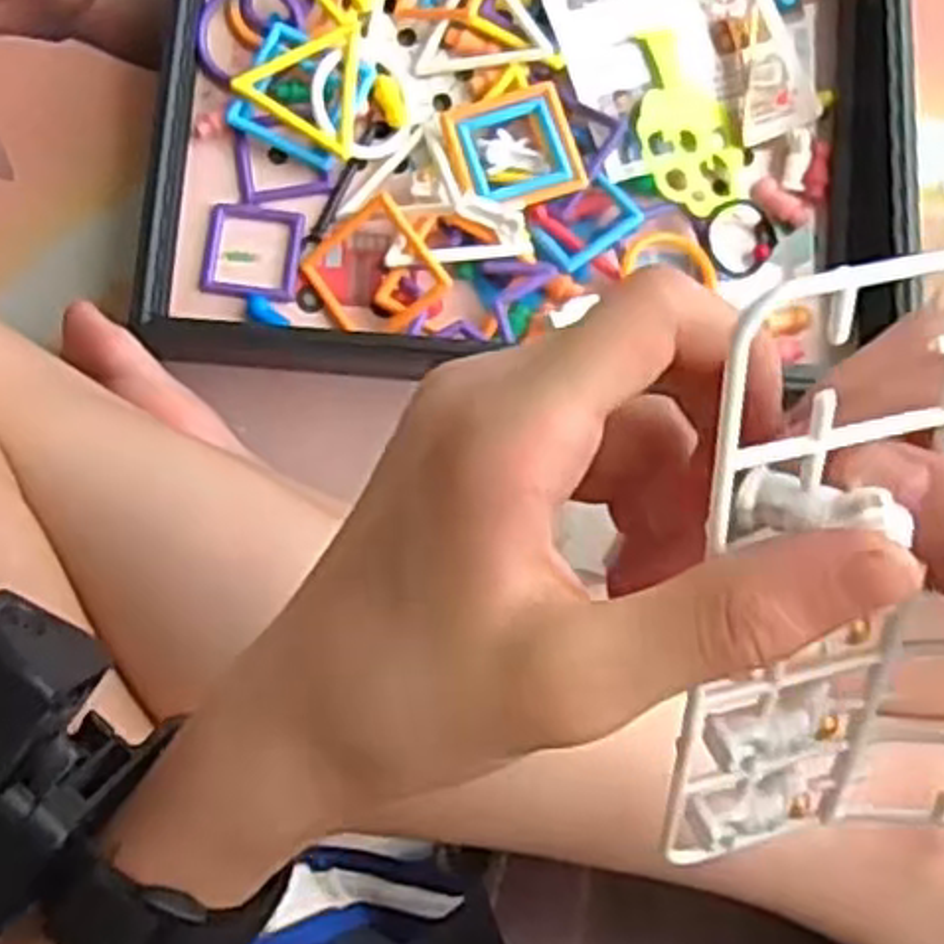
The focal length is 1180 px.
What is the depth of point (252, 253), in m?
0.489
